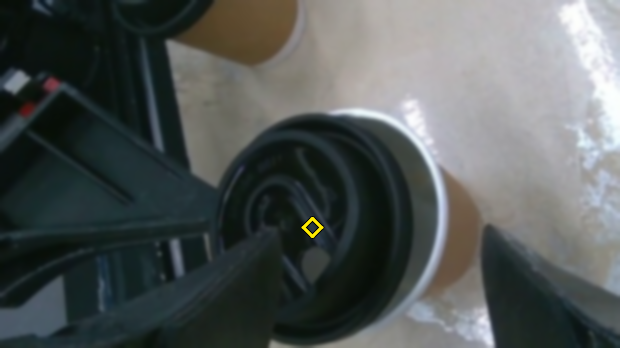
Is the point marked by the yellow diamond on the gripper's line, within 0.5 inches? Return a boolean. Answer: False
